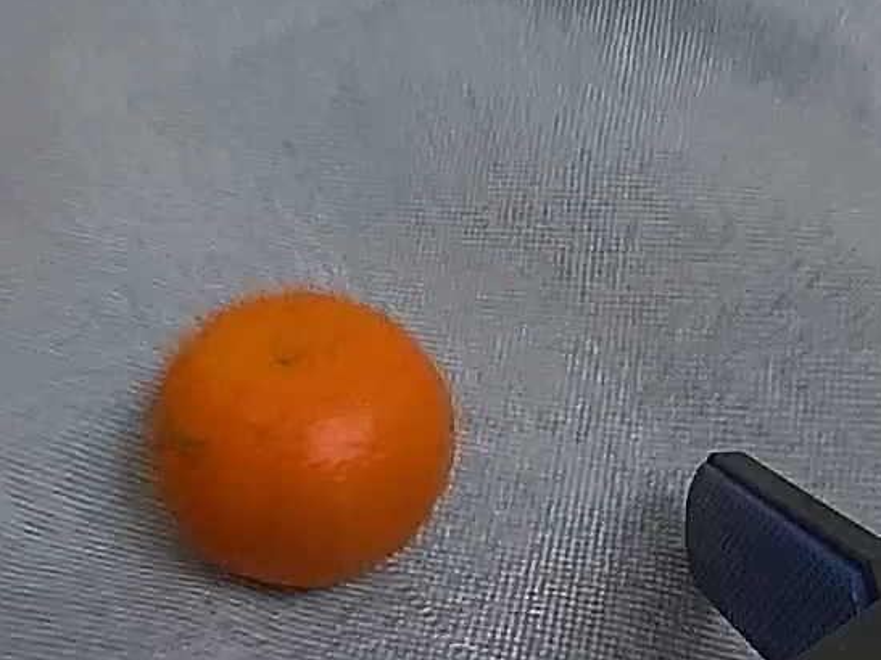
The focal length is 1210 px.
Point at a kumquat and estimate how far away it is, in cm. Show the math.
Position in the image: (305, 438)
Endpoints: (163, 505), (438, 368)
Apparent span = √((438 − 163)² + (505 − 368)²) = 307 px
Real span ≈ 3.7 cm
Depth = focal length × real span ÷ apparent span = 1210 × 3.7 ÷ 307 = 14.6 cm
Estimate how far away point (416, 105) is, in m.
0.201
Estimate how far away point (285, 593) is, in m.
0.140
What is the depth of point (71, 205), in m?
0.188
